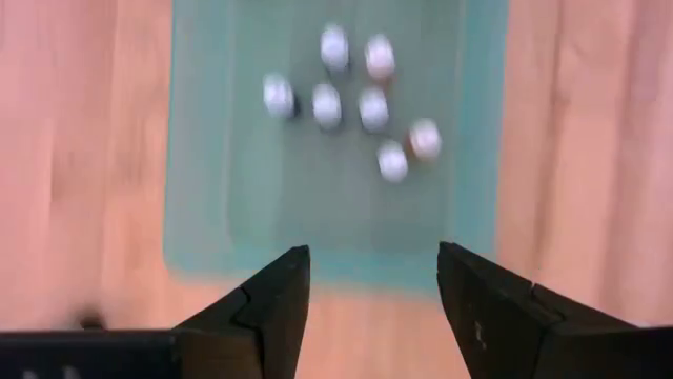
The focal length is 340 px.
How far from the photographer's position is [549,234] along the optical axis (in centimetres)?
23.9

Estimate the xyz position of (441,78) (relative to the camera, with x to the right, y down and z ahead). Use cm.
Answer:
(7.2, -8.2, 24.2)

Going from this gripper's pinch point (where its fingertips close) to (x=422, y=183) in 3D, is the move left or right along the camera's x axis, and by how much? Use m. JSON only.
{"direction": "right", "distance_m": 0.049}

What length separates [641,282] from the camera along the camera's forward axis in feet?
0.769

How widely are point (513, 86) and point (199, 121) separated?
0.231 m

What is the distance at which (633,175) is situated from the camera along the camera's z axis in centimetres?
23.3

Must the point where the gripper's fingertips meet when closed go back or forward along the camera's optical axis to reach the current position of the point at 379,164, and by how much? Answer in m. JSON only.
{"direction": "forward", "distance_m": 0.137}

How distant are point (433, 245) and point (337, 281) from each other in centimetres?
7.5

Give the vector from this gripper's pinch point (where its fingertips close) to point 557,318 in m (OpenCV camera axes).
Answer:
(0.028, 0.003, -0.050)

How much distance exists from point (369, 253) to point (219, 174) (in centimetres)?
12.7

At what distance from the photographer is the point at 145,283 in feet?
0.867

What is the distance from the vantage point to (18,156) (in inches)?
10.64

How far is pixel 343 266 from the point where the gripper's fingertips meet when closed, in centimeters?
14.6

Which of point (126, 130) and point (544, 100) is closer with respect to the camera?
point (544, 100)

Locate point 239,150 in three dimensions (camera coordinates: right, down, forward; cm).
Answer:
(-7.5, -3.2, 25.5)

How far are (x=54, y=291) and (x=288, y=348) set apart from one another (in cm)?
29.4

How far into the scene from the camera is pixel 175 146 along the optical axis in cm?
25.9

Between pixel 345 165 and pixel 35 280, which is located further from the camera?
pixel 35 280

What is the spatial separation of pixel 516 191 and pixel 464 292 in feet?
0.599

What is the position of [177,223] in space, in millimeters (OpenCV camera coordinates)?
(-125, 24, 260)

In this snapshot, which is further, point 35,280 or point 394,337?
point 35,280

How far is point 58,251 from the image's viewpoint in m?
0.270

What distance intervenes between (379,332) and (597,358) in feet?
0.714

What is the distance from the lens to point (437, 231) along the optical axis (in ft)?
0.803

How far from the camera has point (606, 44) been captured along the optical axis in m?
0.233
